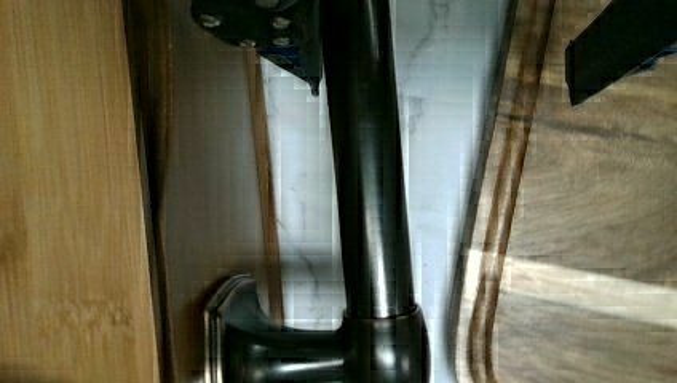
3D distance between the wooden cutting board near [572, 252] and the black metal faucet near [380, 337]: 0.106 m
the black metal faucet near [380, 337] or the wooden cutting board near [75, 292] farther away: the black metal faucet
